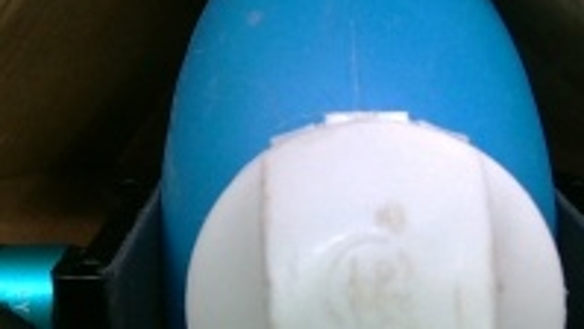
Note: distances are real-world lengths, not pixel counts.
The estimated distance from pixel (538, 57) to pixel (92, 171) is 6.0 inches.
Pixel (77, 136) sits 7.1 inches from the camera.
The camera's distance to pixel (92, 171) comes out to 8.4 inches.
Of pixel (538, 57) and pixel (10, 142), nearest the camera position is pixel (538, 57).
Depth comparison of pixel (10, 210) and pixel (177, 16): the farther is pixel (177, 16).
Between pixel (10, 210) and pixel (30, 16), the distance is 2.0 inches.
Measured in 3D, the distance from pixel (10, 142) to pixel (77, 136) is 1.5 inches.
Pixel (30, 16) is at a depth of 4.5 inches.
